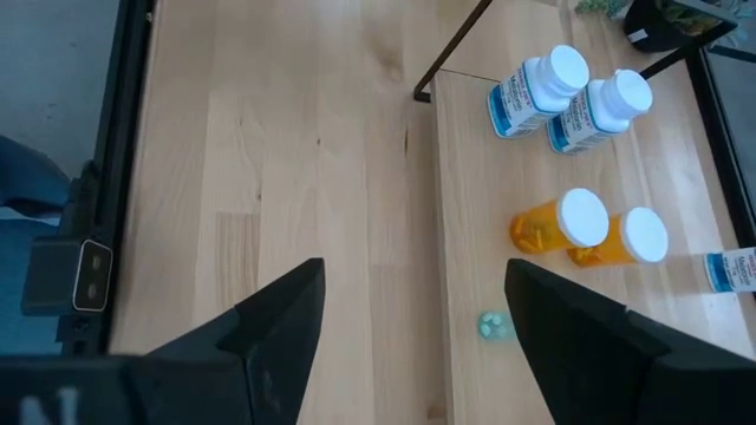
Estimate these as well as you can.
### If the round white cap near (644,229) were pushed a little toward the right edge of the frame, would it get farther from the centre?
yes

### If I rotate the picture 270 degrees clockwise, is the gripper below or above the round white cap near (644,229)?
below

